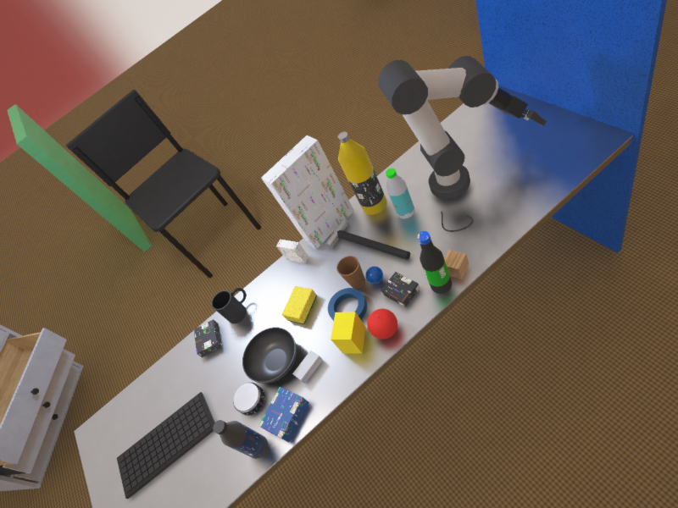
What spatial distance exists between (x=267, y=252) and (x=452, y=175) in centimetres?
133.0

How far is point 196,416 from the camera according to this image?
132.0 centimetres

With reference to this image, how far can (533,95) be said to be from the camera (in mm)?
1579

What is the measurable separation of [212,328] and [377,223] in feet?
2.063

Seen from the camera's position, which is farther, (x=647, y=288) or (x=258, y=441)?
(x=647, y=288)

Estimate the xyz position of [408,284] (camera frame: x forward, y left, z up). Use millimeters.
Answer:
(1304, -197, -85)

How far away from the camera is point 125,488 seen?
126.7cm

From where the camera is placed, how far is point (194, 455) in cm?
126.8

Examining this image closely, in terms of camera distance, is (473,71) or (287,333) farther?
(287,333)

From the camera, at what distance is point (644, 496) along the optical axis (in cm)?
135.7

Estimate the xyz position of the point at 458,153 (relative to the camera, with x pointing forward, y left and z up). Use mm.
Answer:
(1340, -345, 291)

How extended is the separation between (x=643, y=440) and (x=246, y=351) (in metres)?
1.254

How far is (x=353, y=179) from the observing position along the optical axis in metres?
1.415

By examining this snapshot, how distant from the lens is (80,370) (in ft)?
8.112

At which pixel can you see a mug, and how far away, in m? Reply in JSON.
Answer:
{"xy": [232, 308], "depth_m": 1.436}

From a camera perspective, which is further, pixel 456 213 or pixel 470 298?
pixel 470 298

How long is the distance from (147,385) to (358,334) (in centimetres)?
72.9

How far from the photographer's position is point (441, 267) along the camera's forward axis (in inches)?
46.88

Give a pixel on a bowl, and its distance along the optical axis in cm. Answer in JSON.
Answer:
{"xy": [269, 355], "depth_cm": 136.4}

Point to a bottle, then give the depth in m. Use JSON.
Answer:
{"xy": [241, 438], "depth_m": 1.108}

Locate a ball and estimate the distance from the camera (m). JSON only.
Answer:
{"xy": [374, 274], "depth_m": 1.341}
